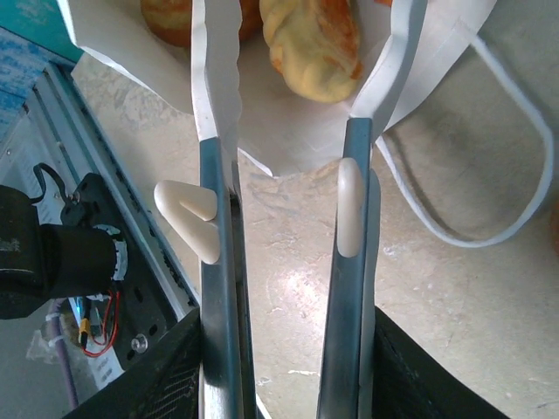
is the point at (x=212, y=190) nearer to camera compared to the point at (x=449, y=18)
=> yes
Which is further into the scene, the point at (x=399, y=282) or the point at (x=124, y=318)?
=> the point at (x=124, y=318)
What's the depth to the point at (x=120, y=110)?
=> 36.6 cm
Judging by depth only, is the point at (x=426, y=317) nearer to the viewer than the point at (x=77, y=175)?
=> yes
Report the point-to-point distance between the point at (x=212, y=190) and the point at (x=120, y=110).
=> 32.8 cm
What distance is there between the point at (x=449, y=18) and the point at (x=124, y=318)?
=> 33.3 cm
